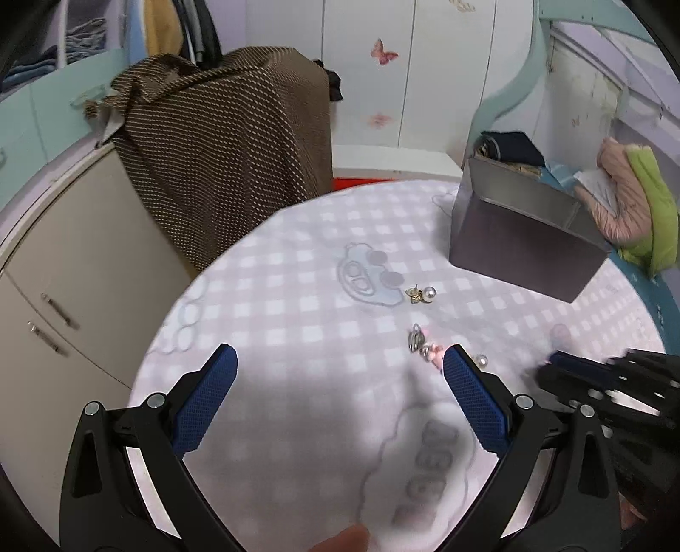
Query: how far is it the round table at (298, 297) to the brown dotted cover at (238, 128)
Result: 44.8 cm
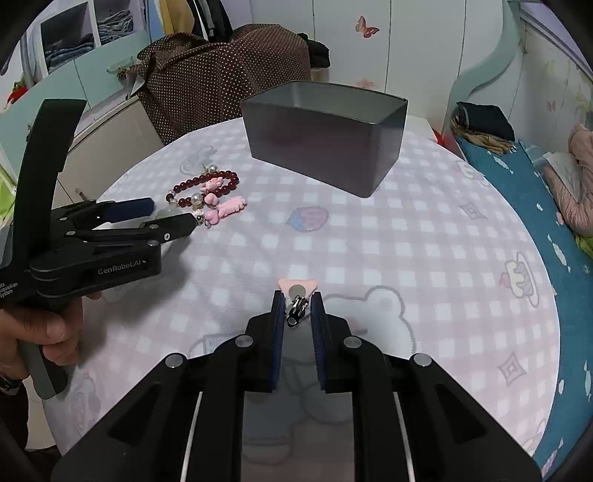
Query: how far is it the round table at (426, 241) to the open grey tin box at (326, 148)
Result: 10.6 cm
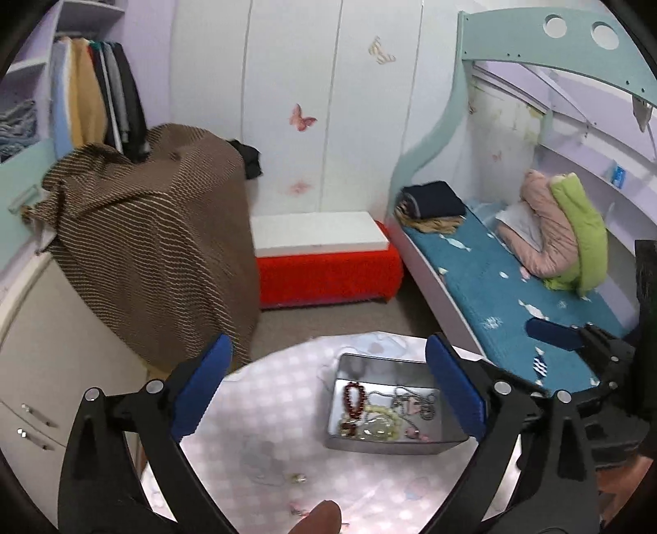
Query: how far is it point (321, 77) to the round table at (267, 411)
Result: 118.2 cm
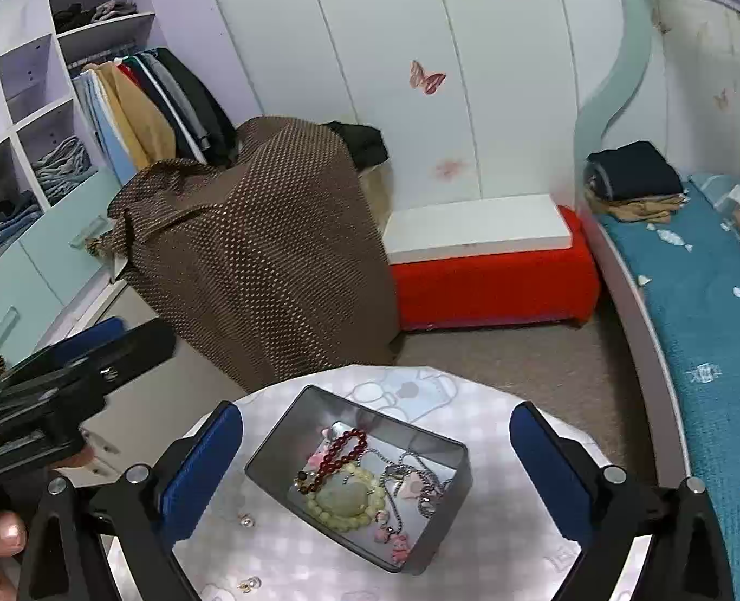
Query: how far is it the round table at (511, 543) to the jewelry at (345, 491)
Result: 14.0 cm
